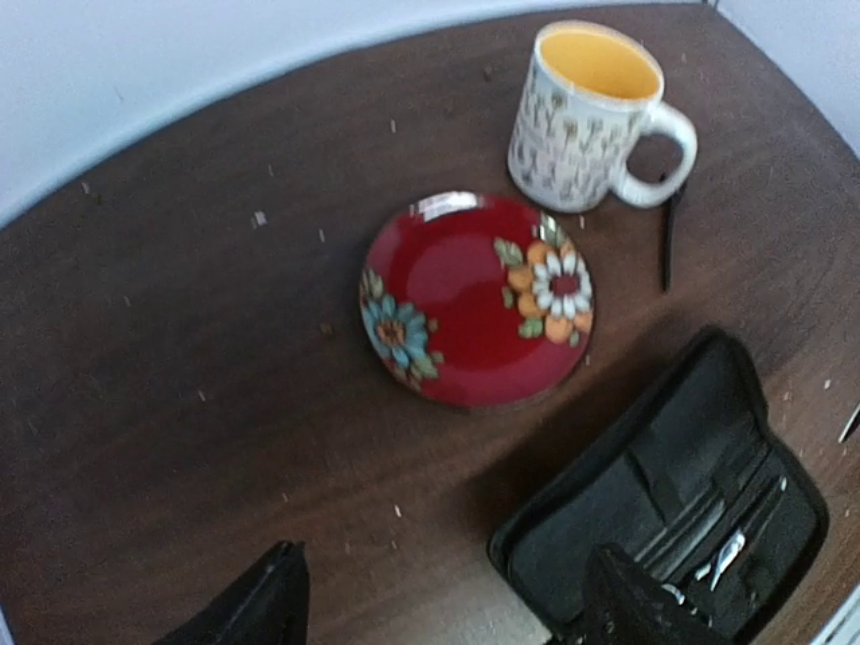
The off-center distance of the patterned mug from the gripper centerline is 12.2 cm to the right.
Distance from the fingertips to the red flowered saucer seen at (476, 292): 23.0 cm.
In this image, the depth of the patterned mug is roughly 27.5 cm.
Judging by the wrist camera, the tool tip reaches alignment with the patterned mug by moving up.
